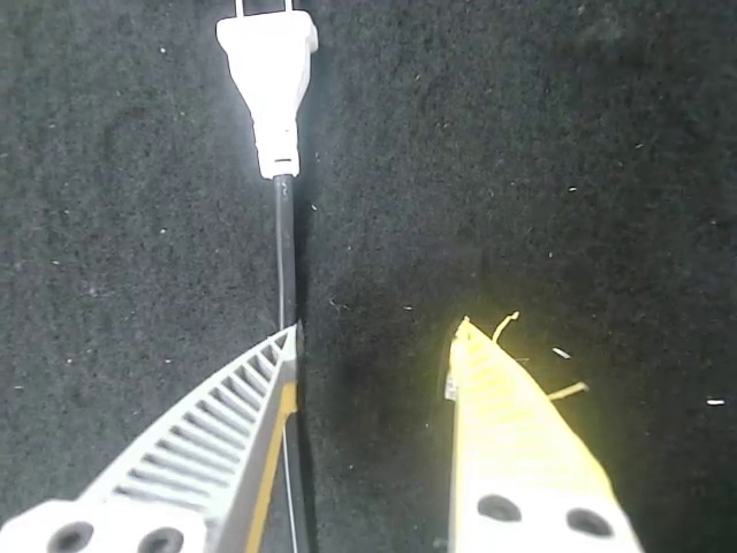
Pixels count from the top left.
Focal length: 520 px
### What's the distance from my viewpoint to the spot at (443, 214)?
Roughly 13.9 cm.

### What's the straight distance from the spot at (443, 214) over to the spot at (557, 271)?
Looks like 3.3 cm.

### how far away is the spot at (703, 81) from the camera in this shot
Somewhere near 13.6 cm.

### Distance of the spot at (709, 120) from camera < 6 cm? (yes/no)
No

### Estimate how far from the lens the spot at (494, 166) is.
The depth is 13.9 cm.

